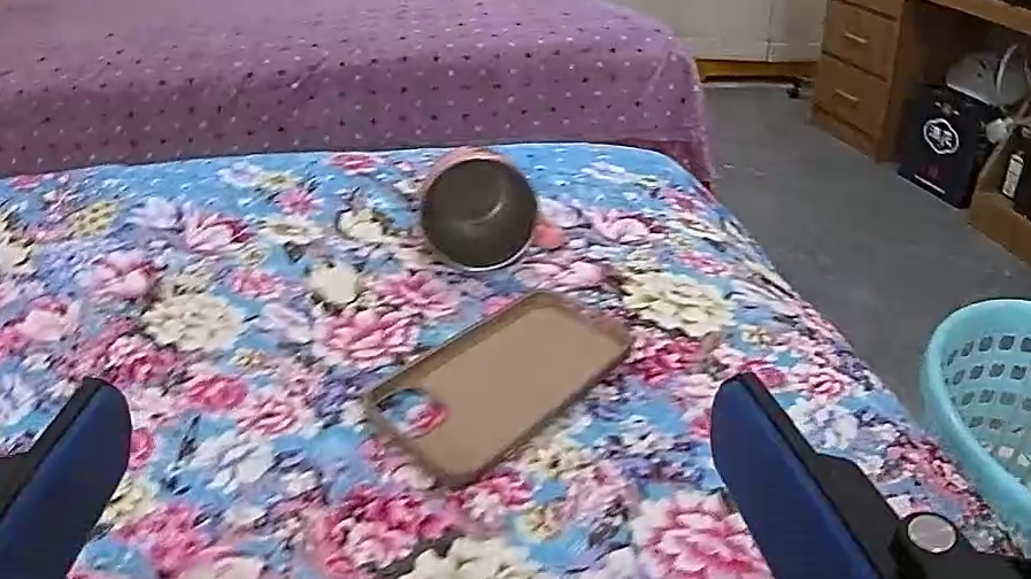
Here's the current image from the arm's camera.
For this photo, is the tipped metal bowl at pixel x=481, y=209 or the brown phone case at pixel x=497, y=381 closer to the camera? The brown phone case.
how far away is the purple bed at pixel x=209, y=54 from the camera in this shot 1133 mm.
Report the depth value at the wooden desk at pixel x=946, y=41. 1778 mm.
